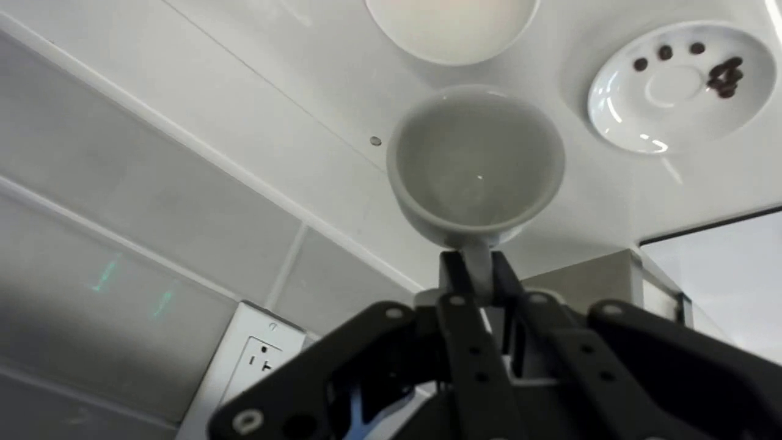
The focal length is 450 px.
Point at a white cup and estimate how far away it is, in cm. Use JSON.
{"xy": [476, 150], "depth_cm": 18.3}
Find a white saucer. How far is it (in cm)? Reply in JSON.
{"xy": [658, 113], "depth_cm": 36.6}
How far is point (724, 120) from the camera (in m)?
0.35
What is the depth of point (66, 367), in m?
0.32
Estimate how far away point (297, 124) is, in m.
0.48
